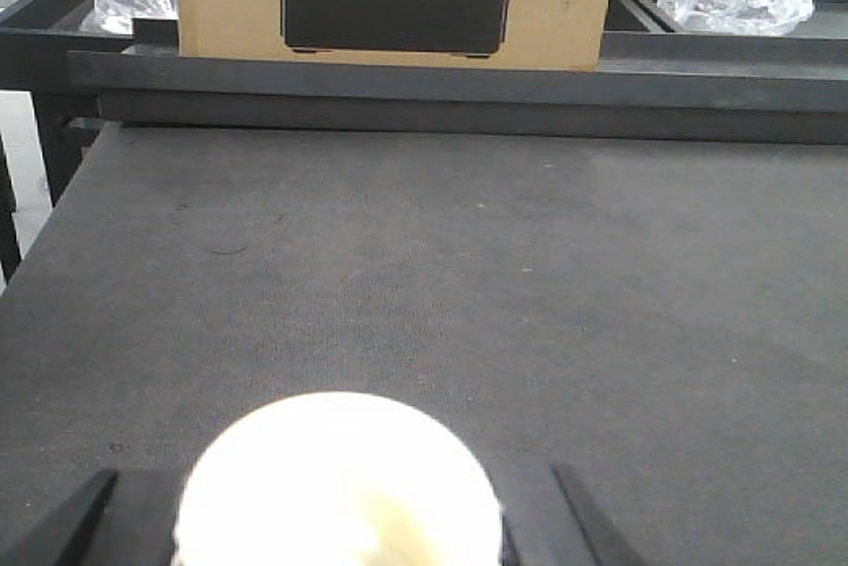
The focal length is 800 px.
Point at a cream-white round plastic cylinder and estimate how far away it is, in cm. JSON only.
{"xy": [330, 491], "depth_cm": 10.6}
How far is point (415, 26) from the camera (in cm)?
87.9
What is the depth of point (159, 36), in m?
1.165
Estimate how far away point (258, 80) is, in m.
0.893
